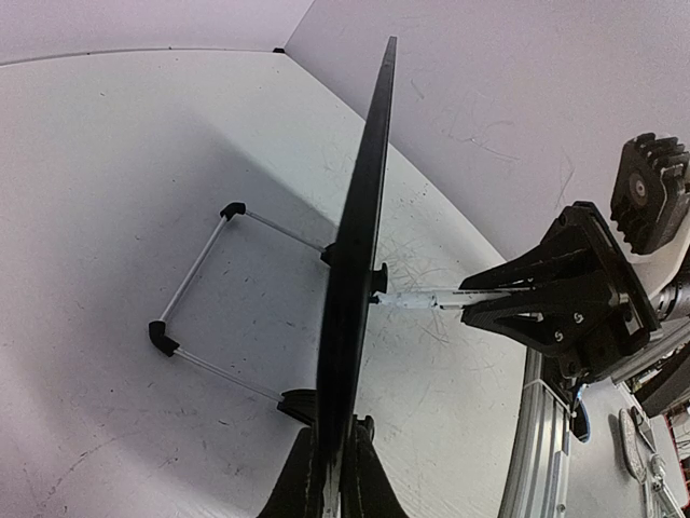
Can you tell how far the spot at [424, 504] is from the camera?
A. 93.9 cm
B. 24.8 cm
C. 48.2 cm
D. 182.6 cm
B.
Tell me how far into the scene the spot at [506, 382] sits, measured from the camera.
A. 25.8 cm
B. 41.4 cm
B.
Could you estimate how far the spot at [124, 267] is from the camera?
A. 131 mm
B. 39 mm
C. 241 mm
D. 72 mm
C.
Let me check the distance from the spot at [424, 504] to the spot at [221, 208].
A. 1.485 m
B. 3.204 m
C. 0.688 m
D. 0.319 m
D.
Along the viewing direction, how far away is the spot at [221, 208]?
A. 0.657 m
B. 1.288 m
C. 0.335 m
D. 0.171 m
C.
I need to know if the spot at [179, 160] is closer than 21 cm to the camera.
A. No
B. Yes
A.
